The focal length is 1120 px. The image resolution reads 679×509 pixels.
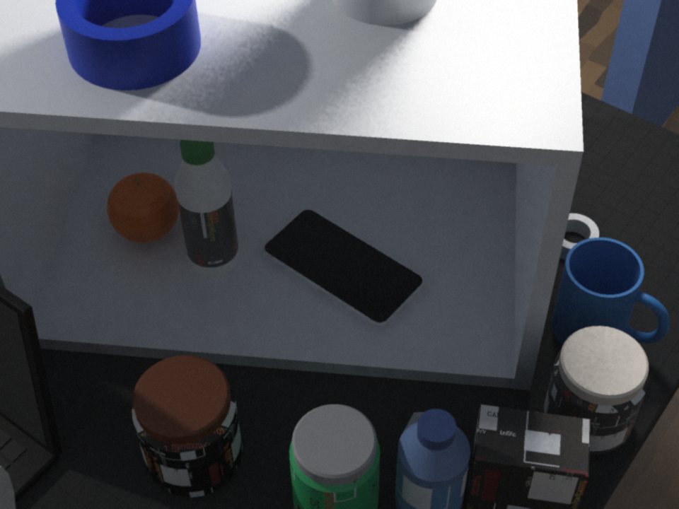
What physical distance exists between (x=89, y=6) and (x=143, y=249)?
0.32 m

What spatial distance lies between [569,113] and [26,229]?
1.690 feet

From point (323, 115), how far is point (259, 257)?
322 millimetres

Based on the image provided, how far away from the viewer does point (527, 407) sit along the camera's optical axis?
40.37 inches

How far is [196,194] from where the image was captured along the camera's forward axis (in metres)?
1.02

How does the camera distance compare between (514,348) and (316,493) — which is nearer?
(316,493)

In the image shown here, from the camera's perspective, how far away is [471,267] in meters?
1.11

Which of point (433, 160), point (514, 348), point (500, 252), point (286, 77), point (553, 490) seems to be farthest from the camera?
point (433, 160)

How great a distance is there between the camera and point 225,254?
1087 mm

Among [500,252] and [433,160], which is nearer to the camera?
[500,252]

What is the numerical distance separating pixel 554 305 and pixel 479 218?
121mm

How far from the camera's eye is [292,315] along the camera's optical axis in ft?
3.52

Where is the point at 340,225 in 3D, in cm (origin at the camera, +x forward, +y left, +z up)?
(114.7, -0.1, 3.0)

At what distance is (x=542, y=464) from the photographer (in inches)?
34.98

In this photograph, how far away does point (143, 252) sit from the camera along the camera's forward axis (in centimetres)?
112.6

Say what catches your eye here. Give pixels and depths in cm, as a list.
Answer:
- box [527,460]: 89.1 cm

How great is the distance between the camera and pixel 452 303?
1.08 metres

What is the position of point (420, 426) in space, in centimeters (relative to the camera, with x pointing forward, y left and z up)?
(87.3, -6.3, -13.4)
